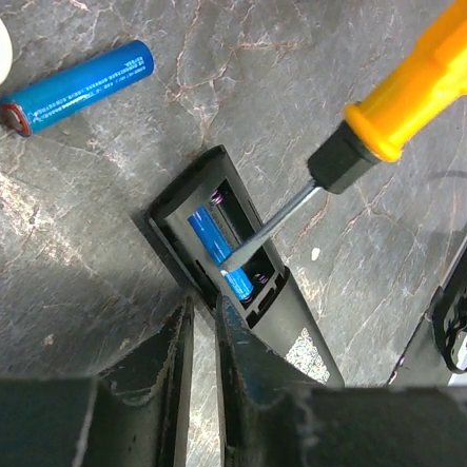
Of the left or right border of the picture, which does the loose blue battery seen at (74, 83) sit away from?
right
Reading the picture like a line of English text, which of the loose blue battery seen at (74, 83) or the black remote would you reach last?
the black remote
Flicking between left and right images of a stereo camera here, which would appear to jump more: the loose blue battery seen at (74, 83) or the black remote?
the loose blue battery
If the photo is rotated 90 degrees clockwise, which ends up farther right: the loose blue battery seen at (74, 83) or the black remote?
the loose blue battery
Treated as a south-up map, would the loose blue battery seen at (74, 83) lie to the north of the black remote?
no
